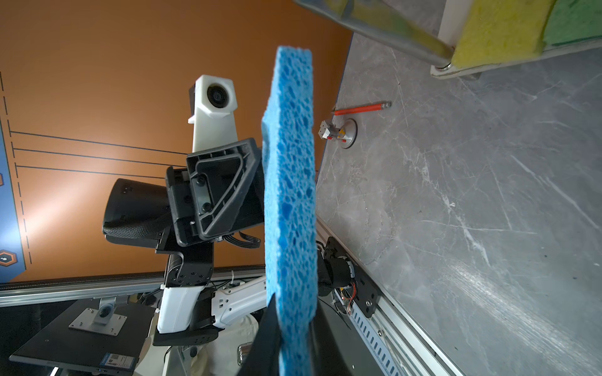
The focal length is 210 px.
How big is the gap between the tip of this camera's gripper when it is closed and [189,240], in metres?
0.12

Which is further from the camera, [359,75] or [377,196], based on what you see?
[359,75]

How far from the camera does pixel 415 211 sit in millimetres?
377

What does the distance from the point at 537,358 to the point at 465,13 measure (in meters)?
0.39

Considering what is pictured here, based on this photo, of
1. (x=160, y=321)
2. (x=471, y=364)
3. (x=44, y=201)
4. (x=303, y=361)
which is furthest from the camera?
(x=44, y=201)

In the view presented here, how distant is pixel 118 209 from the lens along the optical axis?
0.681ft

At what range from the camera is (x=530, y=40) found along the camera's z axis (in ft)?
0.66

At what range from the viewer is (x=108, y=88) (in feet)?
1.61

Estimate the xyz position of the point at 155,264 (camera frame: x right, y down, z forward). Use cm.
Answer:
(-44.5, 24.8, 67.6)

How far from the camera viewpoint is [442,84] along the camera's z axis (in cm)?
35.3

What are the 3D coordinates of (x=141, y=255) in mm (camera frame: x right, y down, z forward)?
(-468, 213, 649)

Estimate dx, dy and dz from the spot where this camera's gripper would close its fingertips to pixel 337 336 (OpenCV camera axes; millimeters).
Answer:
(114, 322, 448)

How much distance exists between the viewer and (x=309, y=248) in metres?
0.07

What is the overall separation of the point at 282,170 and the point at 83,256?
806 millimetres

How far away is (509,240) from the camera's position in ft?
0.86

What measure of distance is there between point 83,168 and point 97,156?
4.4 centimetres

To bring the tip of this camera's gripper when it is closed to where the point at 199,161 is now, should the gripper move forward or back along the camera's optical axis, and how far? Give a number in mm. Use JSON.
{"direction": "forward", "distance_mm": 72}

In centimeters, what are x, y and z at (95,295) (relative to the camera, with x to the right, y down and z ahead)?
(-57.2, 30.8, 60.7)

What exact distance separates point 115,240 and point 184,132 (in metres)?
0.41

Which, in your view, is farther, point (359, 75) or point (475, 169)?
point (359, 75)

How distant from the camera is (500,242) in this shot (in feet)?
0.89

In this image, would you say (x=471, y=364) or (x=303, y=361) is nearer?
(x=303, y=361)

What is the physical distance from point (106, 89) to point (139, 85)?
6.8 centimetres

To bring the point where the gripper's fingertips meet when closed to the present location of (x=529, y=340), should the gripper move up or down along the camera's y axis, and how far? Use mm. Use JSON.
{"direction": "down", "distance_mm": 119}

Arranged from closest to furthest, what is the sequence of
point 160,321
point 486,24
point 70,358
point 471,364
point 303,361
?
point 303,361
point 486,24
point 471,364
point 160,321
point 70,358

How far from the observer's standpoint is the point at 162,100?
536mm

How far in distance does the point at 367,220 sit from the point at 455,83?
11.28 inches
